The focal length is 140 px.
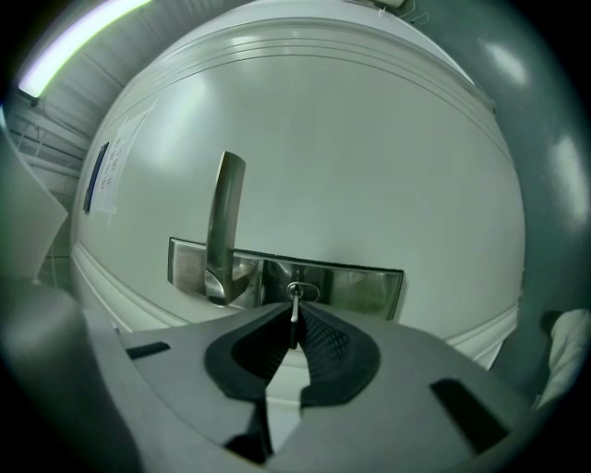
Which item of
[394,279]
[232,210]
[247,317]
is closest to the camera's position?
[247,317]

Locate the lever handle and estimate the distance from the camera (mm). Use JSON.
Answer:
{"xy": [223, 217], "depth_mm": 96}

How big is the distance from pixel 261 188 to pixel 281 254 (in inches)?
3.23

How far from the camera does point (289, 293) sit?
144 millimetres

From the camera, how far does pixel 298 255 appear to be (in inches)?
6.11

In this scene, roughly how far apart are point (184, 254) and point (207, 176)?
0.361ft

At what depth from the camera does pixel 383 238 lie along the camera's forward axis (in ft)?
0.50

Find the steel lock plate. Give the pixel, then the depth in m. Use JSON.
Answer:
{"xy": [365, 287], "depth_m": 0.144}

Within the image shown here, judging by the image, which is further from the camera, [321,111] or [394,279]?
[321,111]

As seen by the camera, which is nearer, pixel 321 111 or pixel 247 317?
pixel 247 317

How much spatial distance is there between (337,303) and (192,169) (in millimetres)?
268

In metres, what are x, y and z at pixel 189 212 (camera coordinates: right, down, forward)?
(-0.149, -0.031, 0.167)

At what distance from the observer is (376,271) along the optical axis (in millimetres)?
146

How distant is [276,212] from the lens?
16.0 cm

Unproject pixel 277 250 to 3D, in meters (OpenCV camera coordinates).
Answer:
(-0.021, 0.019, 0.157)

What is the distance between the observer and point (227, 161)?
94mm

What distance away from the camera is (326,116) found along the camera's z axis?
16.5cm

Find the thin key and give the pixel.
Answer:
(295, 309)

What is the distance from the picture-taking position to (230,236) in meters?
0.10

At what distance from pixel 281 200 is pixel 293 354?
20.2 centimetres
